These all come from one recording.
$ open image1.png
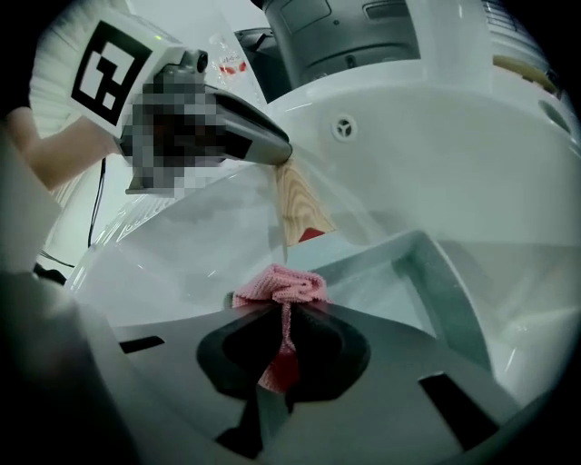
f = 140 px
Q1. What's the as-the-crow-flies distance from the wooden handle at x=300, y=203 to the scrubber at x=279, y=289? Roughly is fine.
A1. 3 in

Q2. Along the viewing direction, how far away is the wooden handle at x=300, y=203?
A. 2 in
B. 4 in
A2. B.

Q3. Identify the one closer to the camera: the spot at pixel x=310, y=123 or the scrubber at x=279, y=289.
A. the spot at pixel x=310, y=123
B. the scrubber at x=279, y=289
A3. B.

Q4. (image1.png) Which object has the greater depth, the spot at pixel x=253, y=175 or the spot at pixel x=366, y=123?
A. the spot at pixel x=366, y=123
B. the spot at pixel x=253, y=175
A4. B.

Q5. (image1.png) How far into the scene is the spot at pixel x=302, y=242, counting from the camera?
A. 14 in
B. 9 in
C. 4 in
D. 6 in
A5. C.

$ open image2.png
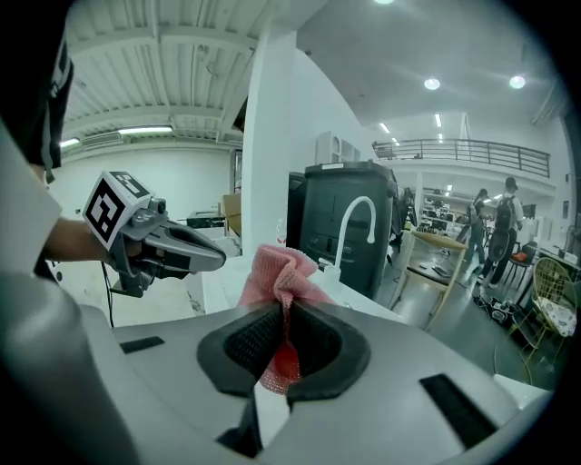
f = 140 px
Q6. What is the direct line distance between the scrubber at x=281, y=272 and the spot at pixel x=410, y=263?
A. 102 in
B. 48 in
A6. B.

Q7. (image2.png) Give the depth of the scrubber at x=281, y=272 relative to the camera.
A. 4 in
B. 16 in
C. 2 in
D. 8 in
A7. A.

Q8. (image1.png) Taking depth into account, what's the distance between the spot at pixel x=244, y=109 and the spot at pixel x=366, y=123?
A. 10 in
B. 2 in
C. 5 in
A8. C.

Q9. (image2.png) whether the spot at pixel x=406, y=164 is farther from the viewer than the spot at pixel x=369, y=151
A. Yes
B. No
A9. A.

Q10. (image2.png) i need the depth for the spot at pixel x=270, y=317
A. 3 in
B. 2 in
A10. A.

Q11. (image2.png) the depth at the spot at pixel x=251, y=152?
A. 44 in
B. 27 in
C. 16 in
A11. B.

